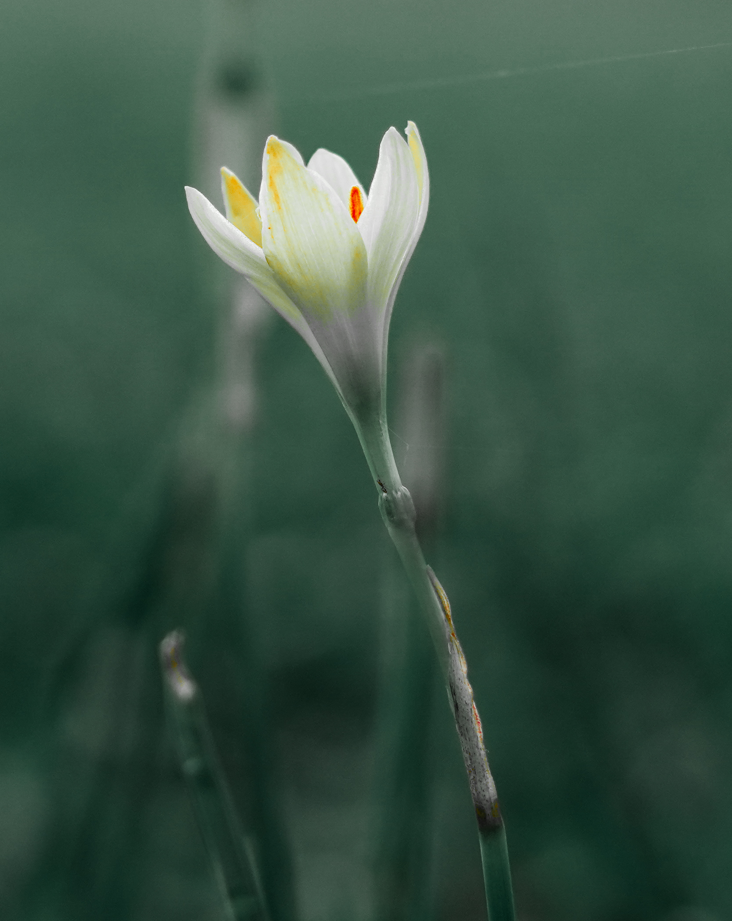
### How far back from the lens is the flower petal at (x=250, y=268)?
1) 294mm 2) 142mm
2)

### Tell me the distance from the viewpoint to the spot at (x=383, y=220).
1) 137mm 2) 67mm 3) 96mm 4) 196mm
1)

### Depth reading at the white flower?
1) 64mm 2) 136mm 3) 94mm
2)

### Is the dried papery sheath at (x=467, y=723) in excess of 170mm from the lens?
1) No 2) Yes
1)

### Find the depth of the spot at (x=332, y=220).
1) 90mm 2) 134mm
2)

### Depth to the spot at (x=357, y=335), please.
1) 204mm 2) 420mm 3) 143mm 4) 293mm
3)

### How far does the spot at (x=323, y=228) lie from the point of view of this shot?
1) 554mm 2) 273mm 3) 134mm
3)

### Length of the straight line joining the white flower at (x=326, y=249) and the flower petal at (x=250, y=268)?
11mm

